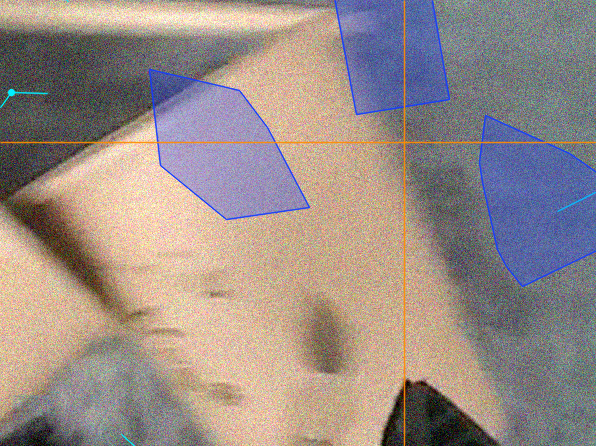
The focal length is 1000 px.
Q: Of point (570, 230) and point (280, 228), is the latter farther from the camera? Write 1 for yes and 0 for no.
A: 0
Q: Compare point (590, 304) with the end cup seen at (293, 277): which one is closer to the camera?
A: I'd say the end cup seen at (293, 277).
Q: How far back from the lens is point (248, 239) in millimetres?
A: I'd say 169 mm.
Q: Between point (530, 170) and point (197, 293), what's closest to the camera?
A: Point (197, 293) is the nearer one.
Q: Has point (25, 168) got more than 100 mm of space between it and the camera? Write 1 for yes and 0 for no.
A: 1
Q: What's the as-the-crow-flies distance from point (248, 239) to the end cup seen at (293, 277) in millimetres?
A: Looks like 10 mm.
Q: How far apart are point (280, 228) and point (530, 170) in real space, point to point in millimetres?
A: Looks like 96 mm.
